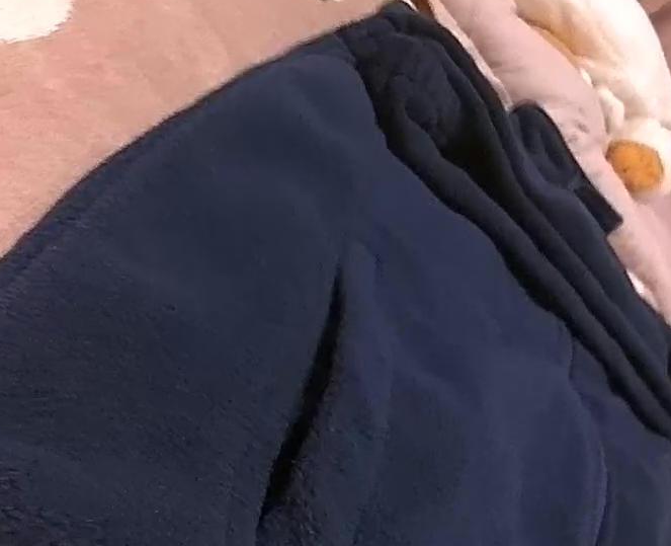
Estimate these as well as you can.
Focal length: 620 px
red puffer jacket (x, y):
not in the image
more distant of the spot at 523,0 / the spot at 450,50:
the spot at 523,0
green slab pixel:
not in view
distance from the spot at 656,221 to the spot at 370,100:
0.791 m
the navy fleece jacket near 288,466 depth value:
0.115 m
